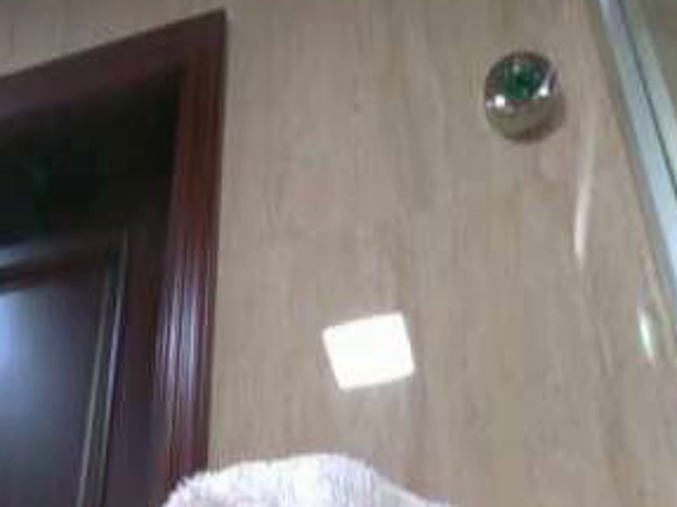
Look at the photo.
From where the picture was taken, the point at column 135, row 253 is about 1156 millimetres away.
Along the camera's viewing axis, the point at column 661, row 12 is 875 millimetres out.
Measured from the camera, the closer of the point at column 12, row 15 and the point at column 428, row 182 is the point at column 428, row 182.
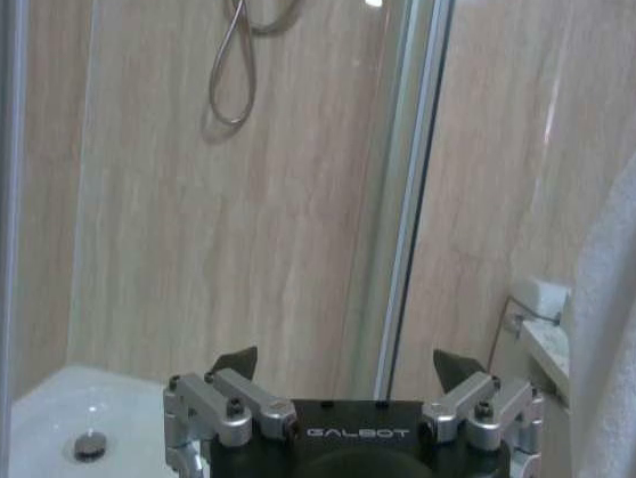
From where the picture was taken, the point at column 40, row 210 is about 887 millimetres away.
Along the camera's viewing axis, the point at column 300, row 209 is 1013 millimetres out.
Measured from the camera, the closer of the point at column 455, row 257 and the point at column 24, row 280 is the point at column 24, row 280.
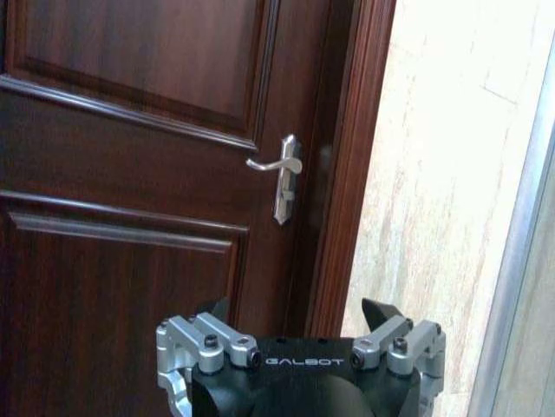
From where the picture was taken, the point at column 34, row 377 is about 498 millimetres away.
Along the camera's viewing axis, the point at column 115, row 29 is 469 millimetres out.
